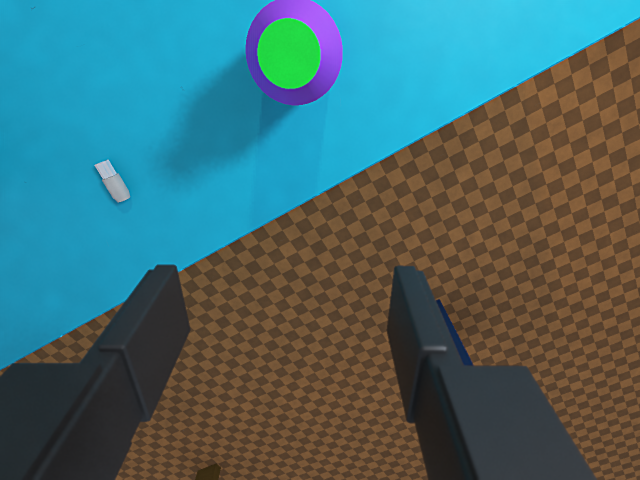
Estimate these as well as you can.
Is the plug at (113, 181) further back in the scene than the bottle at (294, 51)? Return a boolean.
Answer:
true
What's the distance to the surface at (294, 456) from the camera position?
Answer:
approx. 202.1cm
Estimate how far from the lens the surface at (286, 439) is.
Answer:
approx. 195.4cm
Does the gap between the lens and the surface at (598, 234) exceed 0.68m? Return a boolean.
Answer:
true
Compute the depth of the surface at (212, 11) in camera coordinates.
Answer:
approx. 30.6cm
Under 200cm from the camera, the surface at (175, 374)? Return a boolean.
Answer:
true
